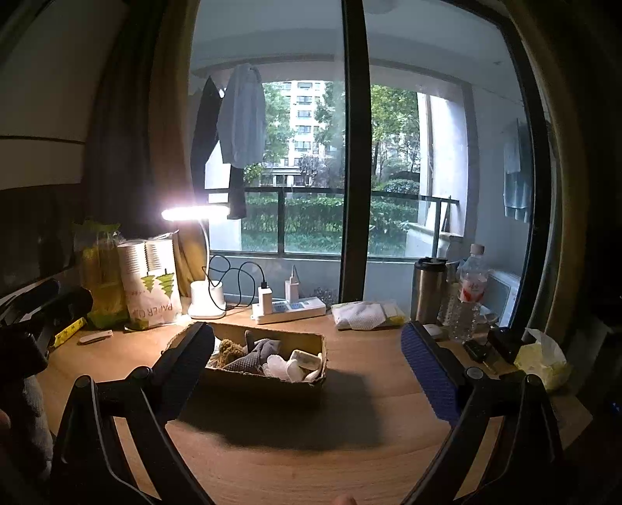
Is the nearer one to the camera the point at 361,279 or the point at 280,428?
the point at 280,428

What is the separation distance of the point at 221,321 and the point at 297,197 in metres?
0.438

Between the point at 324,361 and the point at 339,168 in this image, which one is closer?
the point at 324,361

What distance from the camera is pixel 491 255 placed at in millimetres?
1675

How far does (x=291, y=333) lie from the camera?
0.417 m

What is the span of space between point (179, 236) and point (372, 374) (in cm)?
59.4

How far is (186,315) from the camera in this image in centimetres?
56.9

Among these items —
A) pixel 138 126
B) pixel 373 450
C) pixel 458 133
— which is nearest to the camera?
pixel 373 450

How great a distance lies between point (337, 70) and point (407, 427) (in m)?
0.963

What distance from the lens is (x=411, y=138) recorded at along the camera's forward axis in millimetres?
1540

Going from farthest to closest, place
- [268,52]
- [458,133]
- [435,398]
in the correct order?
[458,133] → [268,52] → [435,398]

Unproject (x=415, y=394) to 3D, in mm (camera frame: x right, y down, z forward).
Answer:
(181, 237, 321)

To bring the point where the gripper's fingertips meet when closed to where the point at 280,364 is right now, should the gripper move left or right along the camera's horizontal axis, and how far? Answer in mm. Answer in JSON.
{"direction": "left", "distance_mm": 42}

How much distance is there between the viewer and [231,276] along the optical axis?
724 millimetres

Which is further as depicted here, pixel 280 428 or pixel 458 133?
pixel 458 133

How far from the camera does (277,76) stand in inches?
25.81

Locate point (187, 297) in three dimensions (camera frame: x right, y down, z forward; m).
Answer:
(-0.376, 0.137, 0.678)

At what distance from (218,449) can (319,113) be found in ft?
2.837

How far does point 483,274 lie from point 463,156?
5.463 ft

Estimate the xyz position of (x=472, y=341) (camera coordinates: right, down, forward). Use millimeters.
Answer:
(368, 196, 416)

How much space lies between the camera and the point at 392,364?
412 millimetres

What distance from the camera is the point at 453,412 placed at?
0.198ft

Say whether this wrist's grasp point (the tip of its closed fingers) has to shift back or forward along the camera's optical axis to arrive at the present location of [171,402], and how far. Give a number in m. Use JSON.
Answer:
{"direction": "back", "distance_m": 0.064}

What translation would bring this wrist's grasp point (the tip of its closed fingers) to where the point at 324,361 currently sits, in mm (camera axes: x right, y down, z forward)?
(25, 131, 214)

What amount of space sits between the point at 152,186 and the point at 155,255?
8.34 inches

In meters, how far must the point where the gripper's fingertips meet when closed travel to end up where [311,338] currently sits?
0.307

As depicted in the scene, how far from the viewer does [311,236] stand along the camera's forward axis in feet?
2.540
